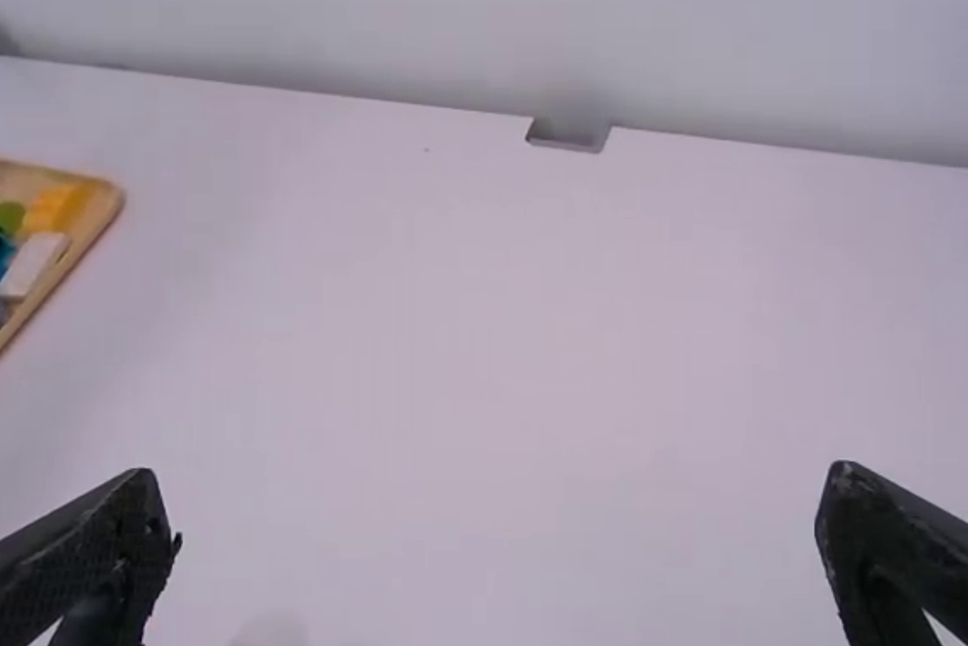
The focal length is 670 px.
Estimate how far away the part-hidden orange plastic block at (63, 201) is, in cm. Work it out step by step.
Actual size ~ 6.1 cm
Edge pixels: (31, 233), (82, 183)
Apparent size = sqrt((82 - 31)**2 + (233 - 183)**2) = 71 px
Depth = focal length * actual size / apparent size = 670 * 6.1 / 71 = 57.6 cm
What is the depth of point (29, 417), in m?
0.474
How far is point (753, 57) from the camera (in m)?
0.470
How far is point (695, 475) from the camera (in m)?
0.361
